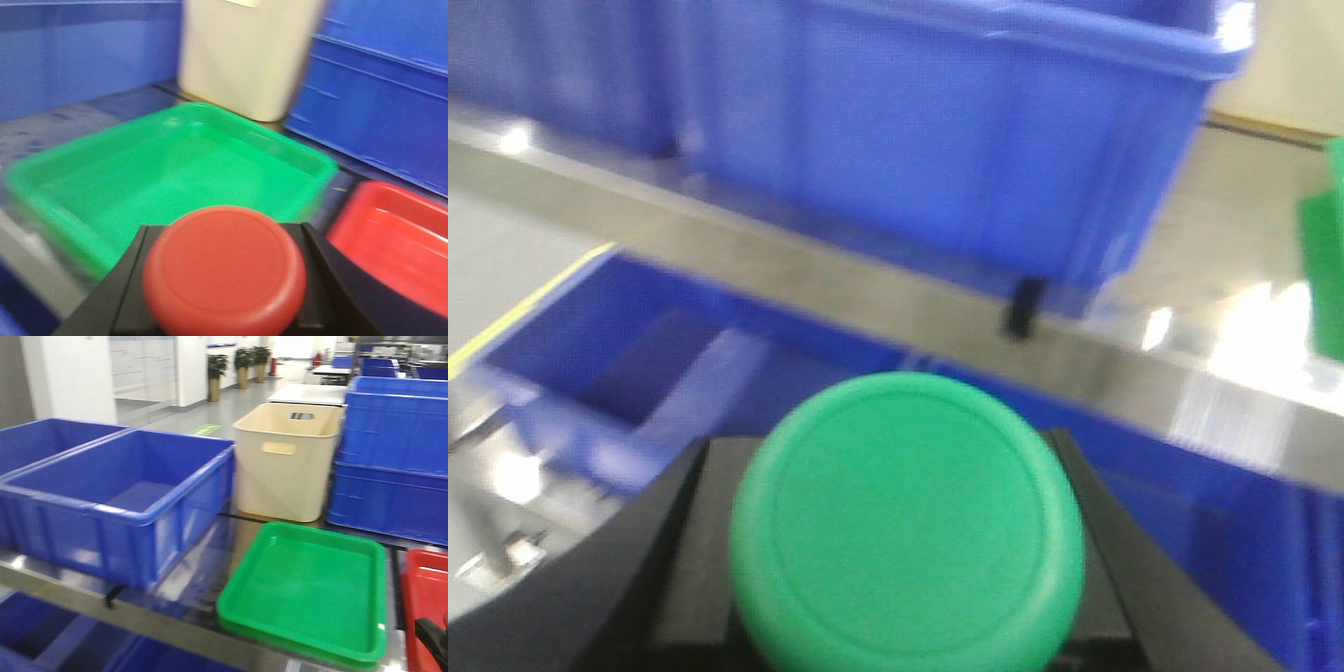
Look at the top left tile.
From the viewpoint of this photo, the red button @ <225, 269> is 8.4cm away.
In camera coordinates, the surface at <385, 208> has a depth of 43.3cm.
The red button @ <225, 269> and the surface at <385, 208> sit about 40.5cm from each other.
The camera is separated from the surface at <168, 118> by 51.4cm.
The surface at <13, 206> lies at roughly 33.2cm from the camera.
